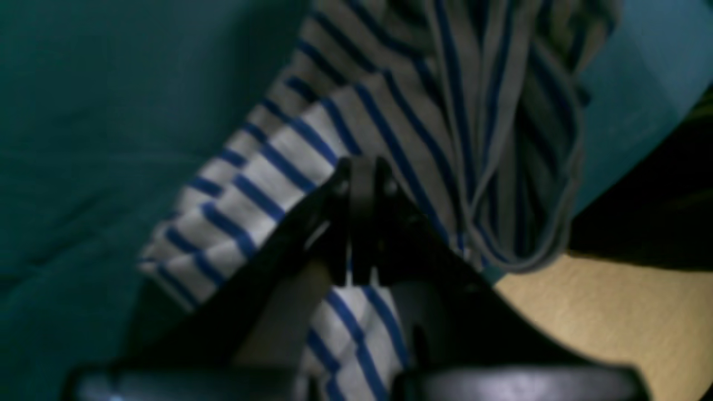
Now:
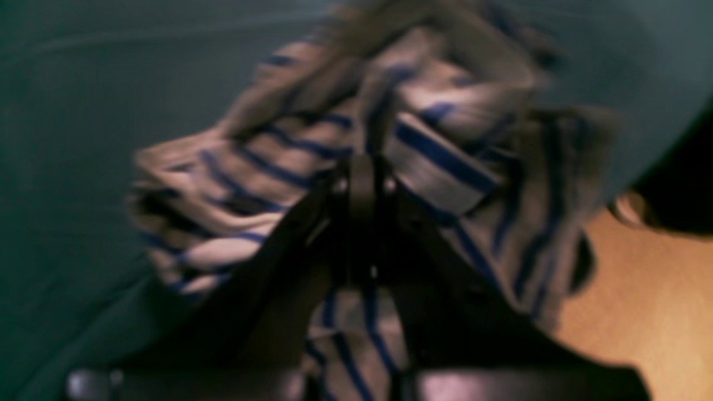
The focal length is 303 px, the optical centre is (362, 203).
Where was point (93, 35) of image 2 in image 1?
out of view
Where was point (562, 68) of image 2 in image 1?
[590, 104]
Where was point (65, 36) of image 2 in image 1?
out of view
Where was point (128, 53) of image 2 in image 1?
out of view
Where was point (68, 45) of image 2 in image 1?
out of view
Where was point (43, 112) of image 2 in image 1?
out of view
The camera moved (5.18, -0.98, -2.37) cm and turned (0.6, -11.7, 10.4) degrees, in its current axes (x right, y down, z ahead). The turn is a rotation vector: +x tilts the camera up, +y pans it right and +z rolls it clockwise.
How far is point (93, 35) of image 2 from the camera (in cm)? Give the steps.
Same point in image 1: out of view, so can't triangulate
Estimated depth: about 24.7 cm
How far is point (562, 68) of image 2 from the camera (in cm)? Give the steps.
Same point in image 1: (590, 104)
Lens distortion: small
Corrected for the turn = (590, 104) rotated by (-0.6, 11.7, -10.4) degrees = (676, 35)
Disparity in x = 676 - 562 = 114 px
Pixels from centre = 676 - 362 = 314 px
Depth = (focal length * move right - pixels from centre * move ahead) / disparity = (303 * 5.18 - 314 * (-2.37)) / 114 = (1569.54 - (-744.18)) / 114 = 2313.72 / 114 = 20.3 cm
